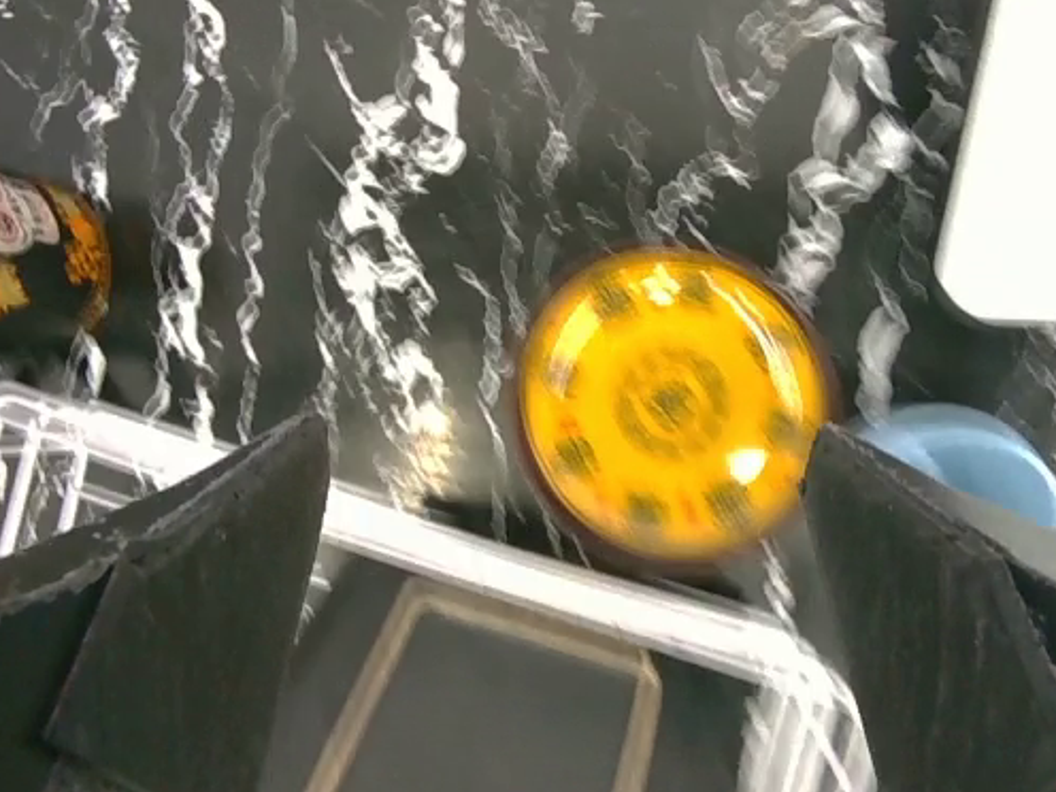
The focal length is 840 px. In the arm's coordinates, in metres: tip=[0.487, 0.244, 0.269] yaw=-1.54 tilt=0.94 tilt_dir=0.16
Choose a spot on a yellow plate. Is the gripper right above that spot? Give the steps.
Yellow plate: pixel (675, 386)
Where the gripper would land: (658, 399)
Error right in the image ≈ 0.008 m
Error up in the image ≈ 0.006 m
Image right, in the arm's axes = (cos(yaw), sin(yaw)) = (cos(-1.54), sin(-1.54)) = (0.031, -1.000)
Image up, in the arm's axes = (-sin(yaw), cos(yaw)) = (1.000, 0.031)
Move = error right × image right + error up × image up = 0.008 × (0.031, -1.000) + 0.006 × (1.000, 0.031) = (0.006, -0.008) m
Goal = tip + move = (0.487, 0.244) + (0.006, -0.008) = (0.493, 0.236) m
Length of the move = √(0.006² + (-0.008)²) = 0.010 m
Lined up (within 0.02 m)? 0.010 < 0.02, so yes
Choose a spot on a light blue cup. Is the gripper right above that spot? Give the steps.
Light blue cup: pixel (969, 450)
Where the gripper would land: (658, 399)
Error right in the image ≈ 0.114 m
Error up in the image ≈ -0.016 m
Image right, in the arm's axes = (cos(yaw), sin(yaw)) = (cos(-1.54), sin(-1.54)) = (0.031, -1.000)
Image up, in the arm's axes = (-sin(yaw), cos(yaw)) = (1.000, 0.031)
Move = error right × image right + error up × image up = 0.114 × (0.031, -1.000) + (-0.016) × (1.000, 0.031) = (-0.012, -0.114) m
Goal = tip + move = (0.487, 0.244) + (-0.012, -0.114) = (0.475, 0.130) m
Length of the move = √((-0.012)² + (-0.114)²) = 0.115 m
Lined up (within 0.02 m)? 0.115 ≥ 0.02, so no
